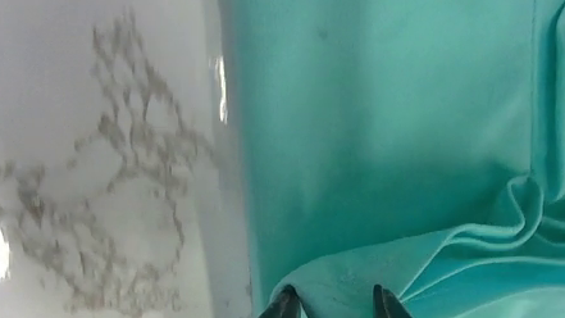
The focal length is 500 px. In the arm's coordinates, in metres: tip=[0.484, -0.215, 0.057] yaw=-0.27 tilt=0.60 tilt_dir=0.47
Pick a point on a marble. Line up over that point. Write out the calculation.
Marble: pixel (85, 262)
Going straight down, the gripper lands at: (287, 243)
Error right in the image ≈ -0.064 m
Error up in the image ≈ 0.008 m, ignoring height (the point only appears below the landing spot because of the viewpoint)
Image right, in the arm's axes = (cos(yaw), sin(yaw)) = (cos(-0.27), sin(-0.27)) = (0.964, -0.267)
Image up, in the arm's axes = (-sin(yaw), cos(yaw)) = (0.267, 0.964)
Move = error right × image right + error up × image up = -0.064 × (0.964, -0.267) + 0.008 × (0.267, 0.964) = (-0.060, 0.025) m
Goal = tip + move = (0.484, -0.215) + (-0.060, 0.025) = (0.424, -0.190) m
Distance to move = √((-0.060)² + 0.025²) = 0.065 m
Already lined up (within 0.02 m)? 0.065 ≥ 0.02, so no
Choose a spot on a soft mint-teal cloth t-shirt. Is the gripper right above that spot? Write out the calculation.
Soft mint-teal cloth t-shirt: pixel (461, 90)
Going straight down, the gripper lands at: (287, 243)
Error right in the image ≈ 0.070 m
Error up in the image ≈ 0.046 m
Image right, in the arm's axes = (cos(yaw), sin(yaw)) = (cos(-0.27), sin(-0.27)) = (0.964, -0.267)
Image up, in the arm's axes = (-sin(yaw), cos(yaw)) = (0.267, 0.964)
Move = error right × image right + error up × image up = 0.070 × (0.964, -0.267) + 0.046 × (0.267, 0.964) = (0.080, 0.026) m
Goal = tip + move = (0.484, -0.215) + (0.080, 0.026) = (0.564, -0.189) m
Distance to move = √(0.080² + 0.026²) = 0.084 m
Lined up (within 0.02 m)? 0.084 ≥ 0.02, so no
